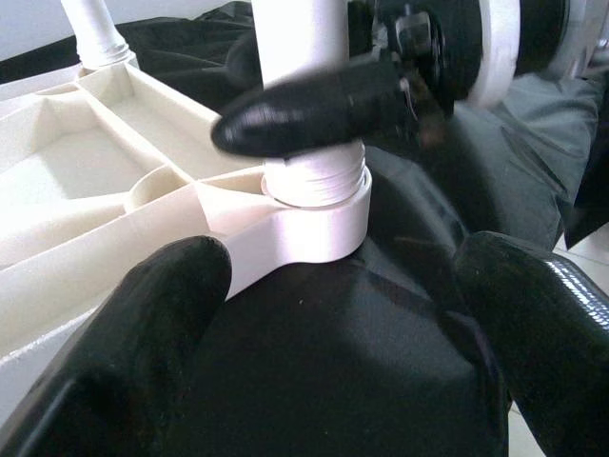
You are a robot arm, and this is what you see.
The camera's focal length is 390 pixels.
What's the depth to the corner socket at (319, 224)?
A) 341 mm
B) 96 mm
C) 181 mm
C
Roughly how far is the corner socket at (319, 224) from the spot at pixel (314, 294) in the actual scene?
A) 35 mm
B) 62 mm
A
Compare the depth of the spot at pixel (278, 233) and the spot at pixel (481, 437); which is closer to the camera?
A) the spot at pixel (278, 233)
B) the spot at pixel (481, 437)
B
